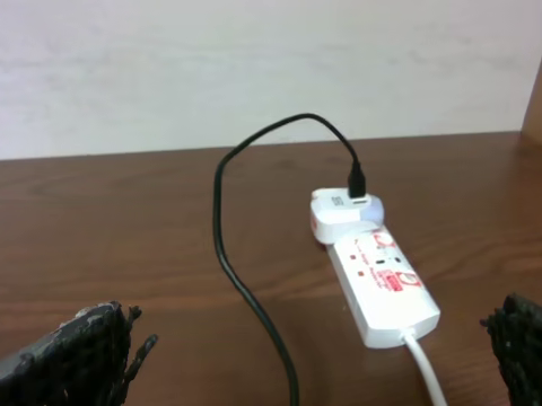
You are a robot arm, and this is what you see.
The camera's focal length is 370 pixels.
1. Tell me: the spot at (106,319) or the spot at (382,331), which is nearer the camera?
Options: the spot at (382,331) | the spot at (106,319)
the spot at (106,319)
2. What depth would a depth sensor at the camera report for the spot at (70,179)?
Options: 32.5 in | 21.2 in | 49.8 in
21.2 in
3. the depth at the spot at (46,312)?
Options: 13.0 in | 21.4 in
13.0 in
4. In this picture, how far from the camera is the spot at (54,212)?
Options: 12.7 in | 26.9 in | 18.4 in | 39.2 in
18.4 in
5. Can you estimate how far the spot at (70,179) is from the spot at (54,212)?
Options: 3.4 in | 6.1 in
3.4 in
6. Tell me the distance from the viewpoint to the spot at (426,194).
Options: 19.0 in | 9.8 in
19.0 in
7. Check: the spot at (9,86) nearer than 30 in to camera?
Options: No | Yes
Yes
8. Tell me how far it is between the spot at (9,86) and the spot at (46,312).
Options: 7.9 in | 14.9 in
14.9 in
